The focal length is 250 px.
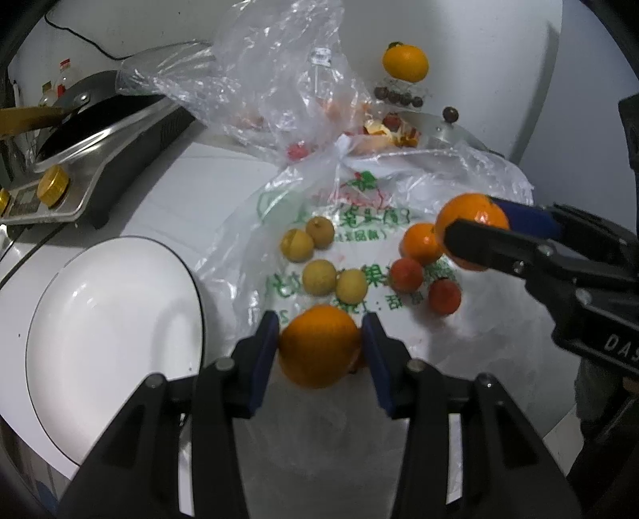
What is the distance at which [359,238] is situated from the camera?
22.6cm

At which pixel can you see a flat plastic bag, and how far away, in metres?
[360, 216], 0.244 metres

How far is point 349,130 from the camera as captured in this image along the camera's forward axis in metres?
0.307

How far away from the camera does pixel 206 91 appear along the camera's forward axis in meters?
0.269

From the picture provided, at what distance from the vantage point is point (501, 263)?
7.9 cm

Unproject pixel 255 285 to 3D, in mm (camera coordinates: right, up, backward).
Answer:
(-45, -20, -171)

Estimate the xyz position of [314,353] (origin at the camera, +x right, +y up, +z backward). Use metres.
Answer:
(-0.002, -0.042, -0.103)

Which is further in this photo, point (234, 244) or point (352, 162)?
point (352, 162)

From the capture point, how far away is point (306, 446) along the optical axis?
0.108m

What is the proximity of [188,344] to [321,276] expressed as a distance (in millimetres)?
99

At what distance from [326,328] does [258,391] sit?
45mm

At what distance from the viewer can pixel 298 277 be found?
188mm

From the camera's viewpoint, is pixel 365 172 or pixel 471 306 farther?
pixel 365 172

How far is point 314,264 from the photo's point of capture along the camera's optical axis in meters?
0.171

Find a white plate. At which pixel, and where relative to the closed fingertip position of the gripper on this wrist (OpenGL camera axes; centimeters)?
(112, 319), offset (-15.5, -1.2, -0.1)

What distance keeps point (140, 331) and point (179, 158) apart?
0.277 m

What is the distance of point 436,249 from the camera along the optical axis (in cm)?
19.1

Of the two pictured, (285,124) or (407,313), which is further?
(285,124)

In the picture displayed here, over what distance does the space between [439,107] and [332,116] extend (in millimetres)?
472
